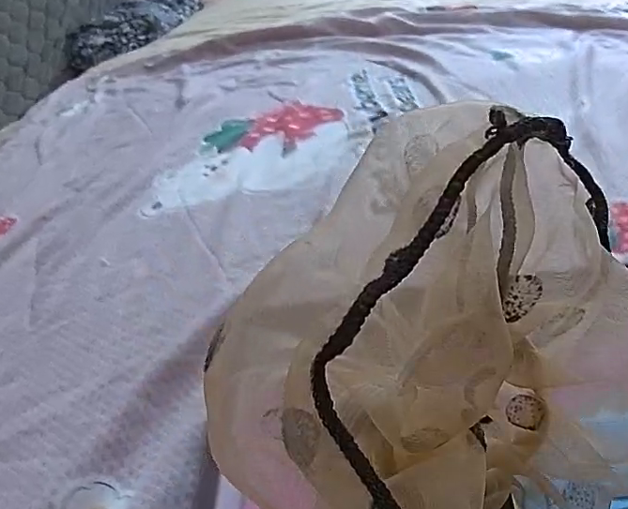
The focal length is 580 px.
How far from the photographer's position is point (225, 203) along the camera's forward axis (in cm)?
38.2

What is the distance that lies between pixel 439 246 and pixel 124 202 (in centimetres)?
38.0

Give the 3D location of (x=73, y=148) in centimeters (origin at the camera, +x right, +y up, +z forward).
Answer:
(-24.8, 11.2, 55.1)

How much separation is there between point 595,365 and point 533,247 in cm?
2.5

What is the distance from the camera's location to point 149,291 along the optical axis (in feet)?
1.041

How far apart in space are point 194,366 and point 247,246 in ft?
0.316

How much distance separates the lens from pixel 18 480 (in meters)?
0.222

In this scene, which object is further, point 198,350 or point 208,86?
point 208,86

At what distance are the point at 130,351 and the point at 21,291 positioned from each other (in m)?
0.133

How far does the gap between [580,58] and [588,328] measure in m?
0.518

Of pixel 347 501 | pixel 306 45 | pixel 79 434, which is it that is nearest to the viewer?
pixel 347 501

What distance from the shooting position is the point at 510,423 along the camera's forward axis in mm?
85

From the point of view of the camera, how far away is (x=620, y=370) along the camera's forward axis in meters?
0.090

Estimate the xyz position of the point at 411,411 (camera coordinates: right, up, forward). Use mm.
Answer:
(12, -20, 71)

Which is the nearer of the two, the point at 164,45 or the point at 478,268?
the point at 478,268

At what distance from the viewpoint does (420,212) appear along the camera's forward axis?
0.076 meters

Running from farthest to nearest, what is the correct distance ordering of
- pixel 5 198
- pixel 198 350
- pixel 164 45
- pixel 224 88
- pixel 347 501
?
1. pixel 164 45
2. pixel 224 88
3. pixel 5 198
4. pixel 198 350
5. pixel 347 501

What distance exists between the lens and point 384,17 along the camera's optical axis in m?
0.699

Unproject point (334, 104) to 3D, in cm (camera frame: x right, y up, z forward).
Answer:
(1.4, 12.9, 49.0)

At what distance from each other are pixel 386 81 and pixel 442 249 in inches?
18.78

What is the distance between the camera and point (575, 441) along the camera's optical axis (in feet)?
0.294

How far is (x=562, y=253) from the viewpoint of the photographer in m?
0.087

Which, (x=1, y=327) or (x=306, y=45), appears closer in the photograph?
(x=1, y=327)
